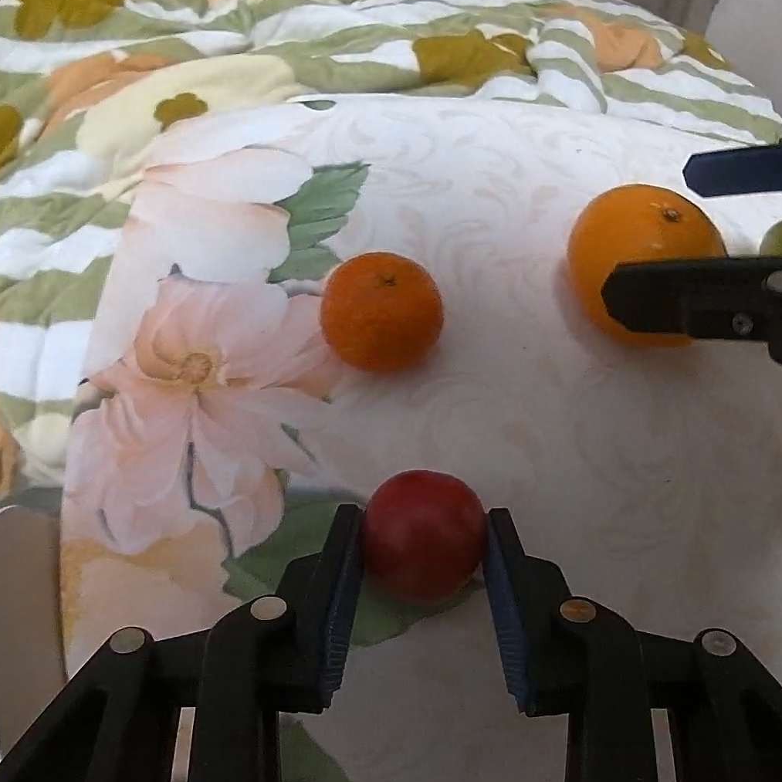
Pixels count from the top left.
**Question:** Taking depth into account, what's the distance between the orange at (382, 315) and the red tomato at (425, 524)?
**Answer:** 5.6 centimetres

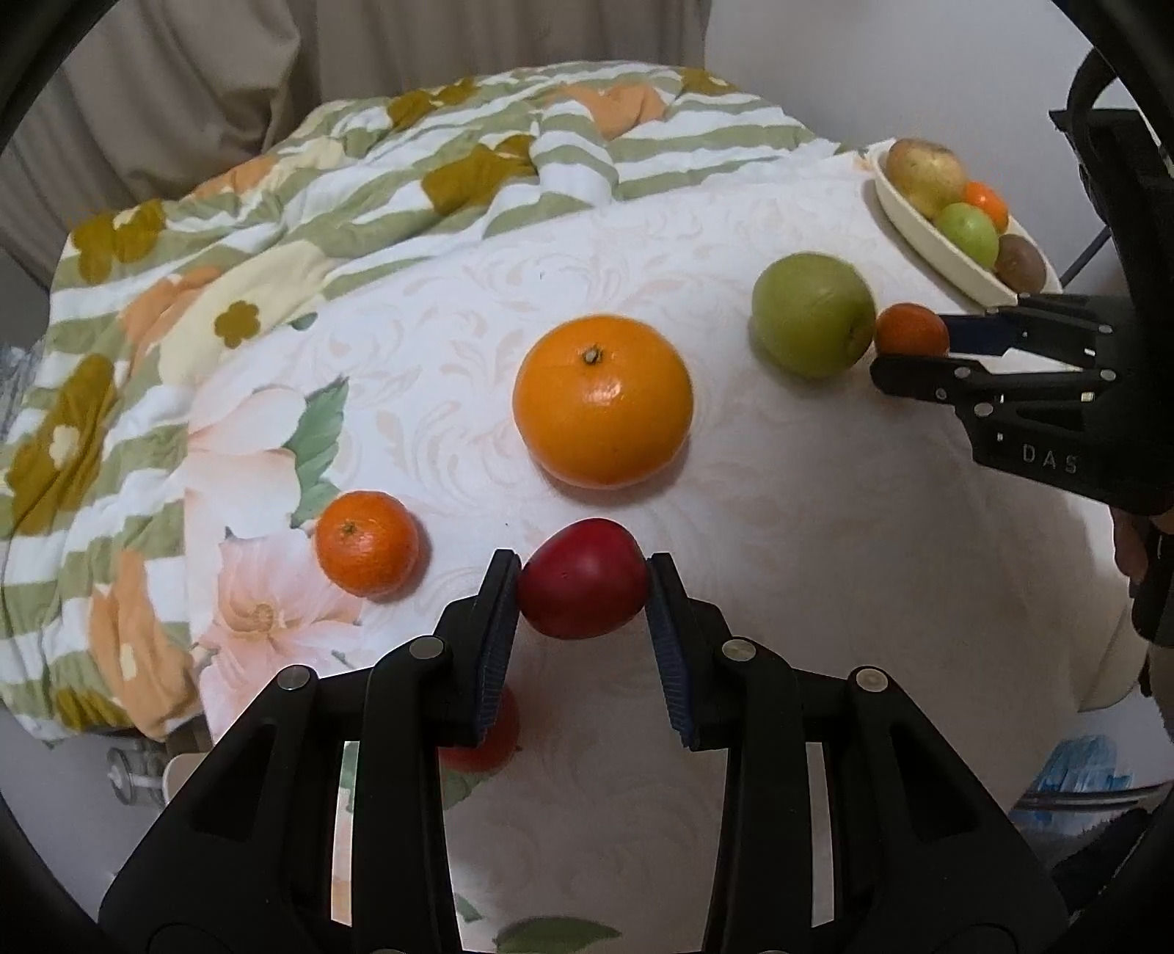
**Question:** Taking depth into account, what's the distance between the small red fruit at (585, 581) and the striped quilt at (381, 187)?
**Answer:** 67.5 centimetres

